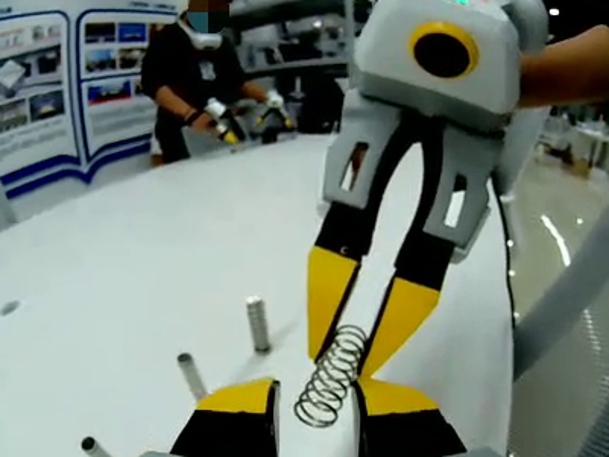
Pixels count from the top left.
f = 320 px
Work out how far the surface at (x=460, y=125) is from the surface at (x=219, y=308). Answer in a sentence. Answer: The straight-line distance between the surface at (x=460, y=125) and the surface at (x=219, y=308) is 11.8 inches.
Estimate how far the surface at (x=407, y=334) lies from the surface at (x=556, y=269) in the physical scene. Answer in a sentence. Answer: Measured point to point, the surface at (x=556, y=269) and the surface at (x=407, y=334) are 83.9 inches apart.
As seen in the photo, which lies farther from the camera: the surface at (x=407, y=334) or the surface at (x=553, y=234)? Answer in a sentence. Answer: Of the surface at (x=407, y=334) and the surface at (x=553, y=234), the one sitting further away is the surface at (x=553, y=234).
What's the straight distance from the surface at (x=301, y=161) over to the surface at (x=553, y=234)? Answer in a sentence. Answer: The vector from the surface at (x=301, y=161) to the surface at (x=553, y=234) has a length of 85.2 inches.
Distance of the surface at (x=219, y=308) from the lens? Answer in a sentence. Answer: The surface at (x=219, y=308) has a depth from the camera of 13.5 inches.
